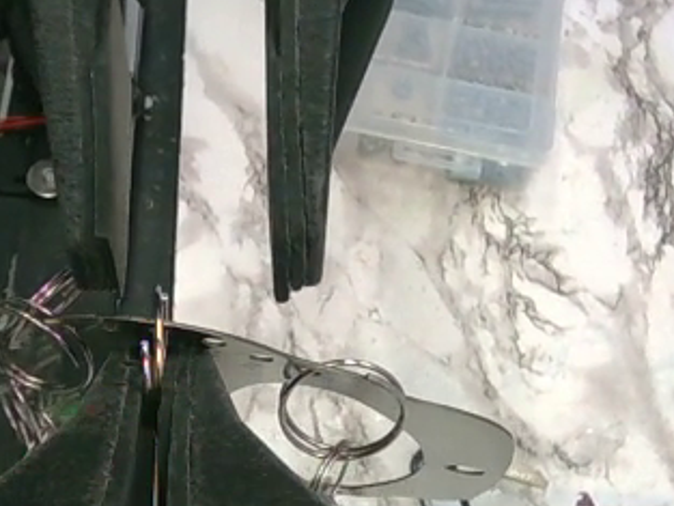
Tell me how far into the scene the surface at (48, 91) sits, measured from the camera. -> Roughly 117 mm
The surface at (313, 9) vs the surface at (54, 216): is the first one nearer the camera? Yes or no? -> Yes
how far away is the surface at (664, 339) from the camera in this shot -> Roughly 499 mm
